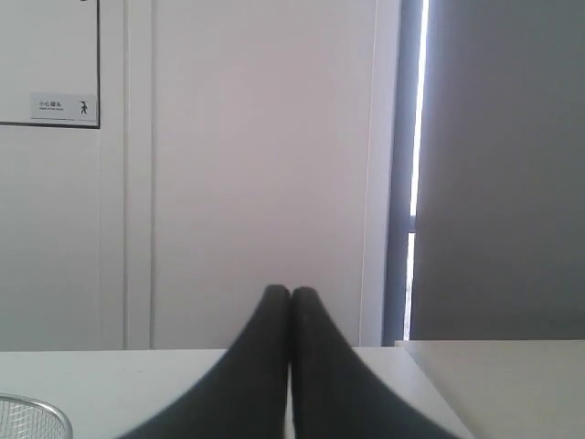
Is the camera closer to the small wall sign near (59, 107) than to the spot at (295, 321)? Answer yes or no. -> No.
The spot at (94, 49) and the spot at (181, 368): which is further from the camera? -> The spot at (94, 49).
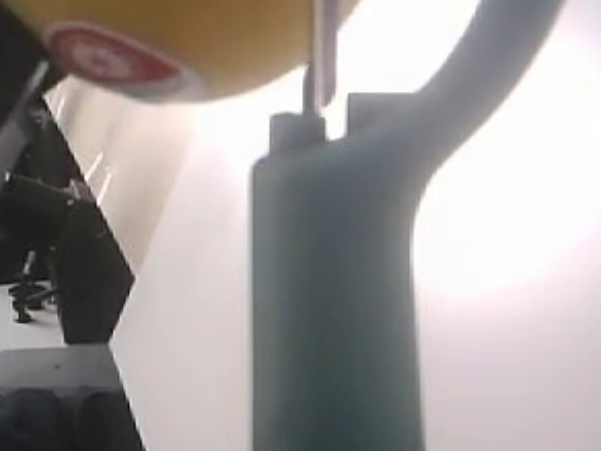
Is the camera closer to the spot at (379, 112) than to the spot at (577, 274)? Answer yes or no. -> Yes.
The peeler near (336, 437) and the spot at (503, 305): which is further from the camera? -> The spot at (503, 305).
